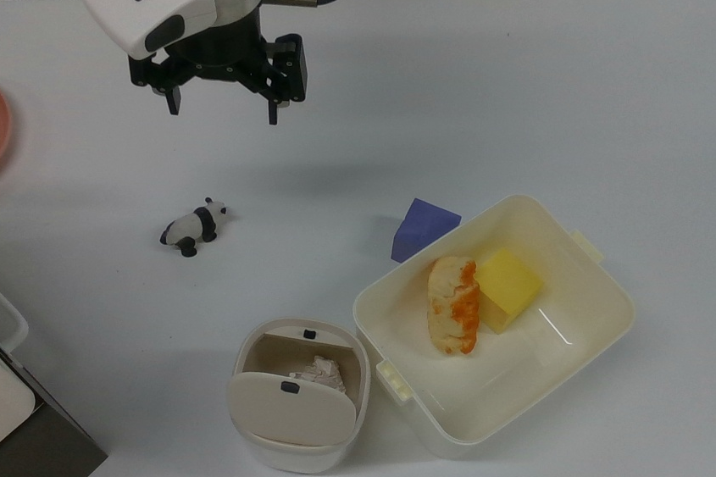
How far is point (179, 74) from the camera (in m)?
0.641
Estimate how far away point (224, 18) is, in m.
0.538
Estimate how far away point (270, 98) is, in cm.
67.4
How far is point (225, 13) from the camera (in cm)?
53.5
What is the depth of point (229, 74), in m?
0.632
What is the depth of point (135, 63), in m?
0.641
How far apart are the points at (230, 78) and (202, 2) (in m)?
0.127
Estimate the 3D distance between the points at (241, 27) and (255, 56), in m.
0.052
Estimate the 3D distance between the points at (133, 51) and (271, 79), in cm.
18.4
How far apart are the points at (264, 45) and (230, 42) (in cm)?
5.8
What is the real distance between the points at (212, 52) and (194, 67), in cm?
5.3
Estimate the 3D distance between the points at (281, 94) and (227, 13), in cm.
14.4
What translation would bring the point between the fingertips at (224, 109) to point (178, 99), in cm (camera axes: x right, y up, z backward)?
-4.3, 0.9, 0.4
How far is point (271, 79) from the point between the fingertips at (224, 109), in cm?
6.5
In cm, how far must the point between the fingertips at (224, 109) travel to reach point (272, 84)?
6.6
